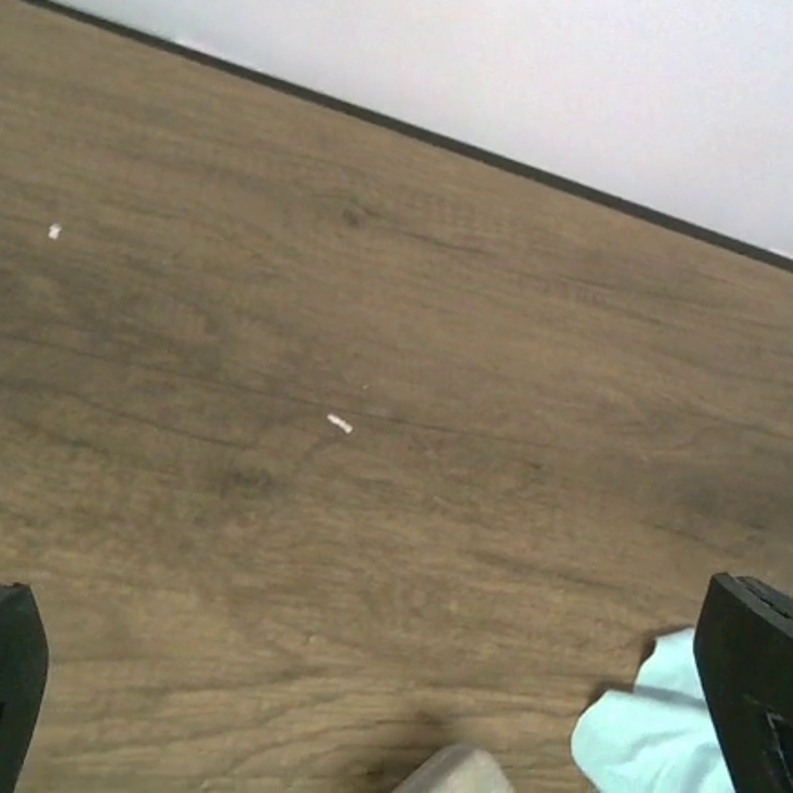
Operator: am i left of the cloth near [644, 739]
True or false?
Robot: true
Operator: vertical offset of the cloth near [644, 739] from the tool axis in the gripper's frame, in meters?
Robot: down: 0.259 meters
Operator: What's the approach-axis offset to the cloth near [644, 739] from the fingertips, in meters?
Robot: roughly 0.178 meters
